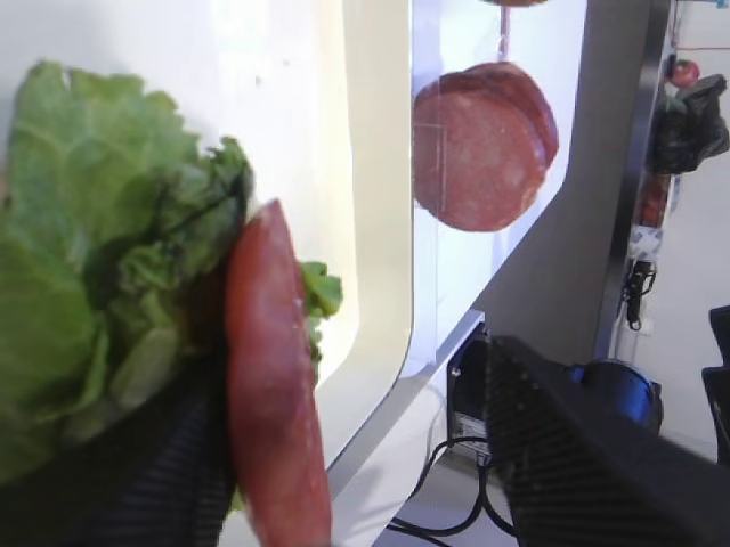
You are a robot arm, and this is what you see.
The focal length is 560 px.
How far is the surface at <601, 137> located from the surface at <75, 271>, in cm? Around 136.0 cm.
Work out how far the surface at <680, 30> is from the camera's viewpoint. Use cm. Around 147.0 cm.
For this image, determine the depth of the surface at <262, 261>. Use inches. Around 4.2 in.
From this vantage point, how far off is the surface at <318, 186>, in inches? Around 8.6 in.
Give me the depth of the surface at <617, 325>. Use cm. Around 160.9 cm.
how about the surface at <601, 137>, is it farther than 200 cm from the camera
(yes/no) No.
